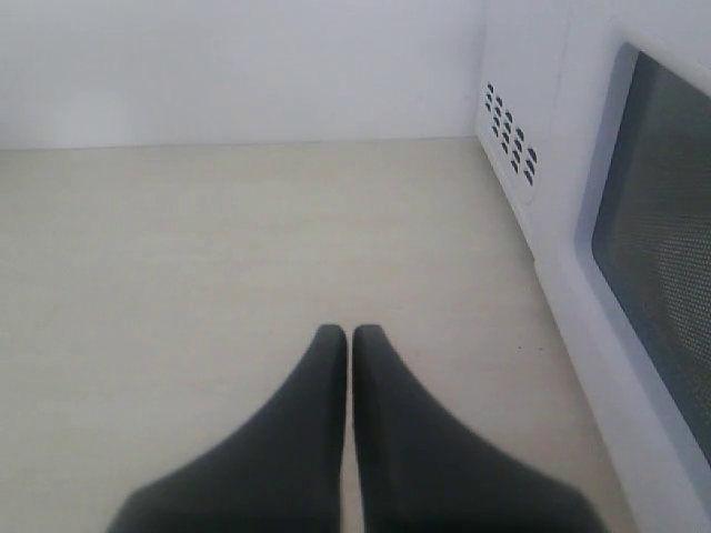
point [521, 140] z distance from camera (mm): 461
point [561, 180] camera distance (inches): 14.5
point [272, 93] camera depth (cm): 63.1
